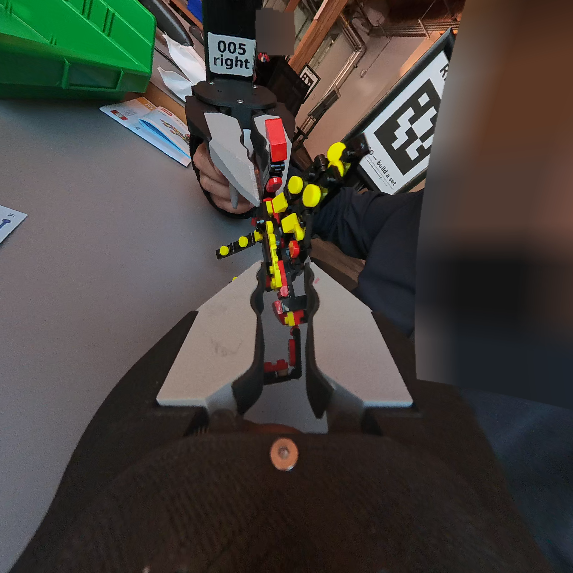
[INFO] pixel (x=110, y=289) depth (from camera) (inches): 6
[INFO] pixel (x=35, y=69) range from camera (inches): 7
[INFO] pixel (x=33, y=252)-pixel (x=367, y=203) closer to camera: pixel (x=33, y=252)
[INFO] pixel (x=395, y=7) distance from lens (inches): 181
[INFO] pixel (x=524, y=511) depth (inches): 7
[INFO] depth at pixel (x=320, y=191) (inches): 4
[INFO] pixel (x=524, y=511) to pixel (x=367, y=203) straight line (inches): 16
